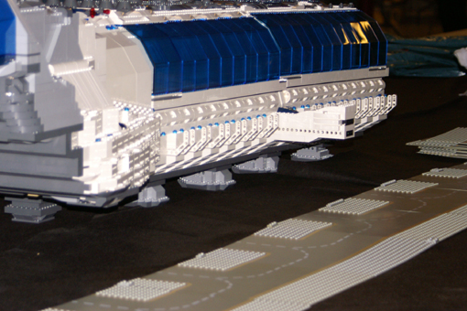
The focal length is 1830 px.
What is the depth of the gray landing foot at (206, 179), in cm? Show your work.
Edges: (178, 182), (233, 179)
Real size ≈ 9.4 cm
Size in the image = sqrt((233 - 178)^2 + (182 - 179)^2) = 55 px
Depth = focal length * real size / size in the image = 1830 * 9.4 / 55 = 312.8 cm
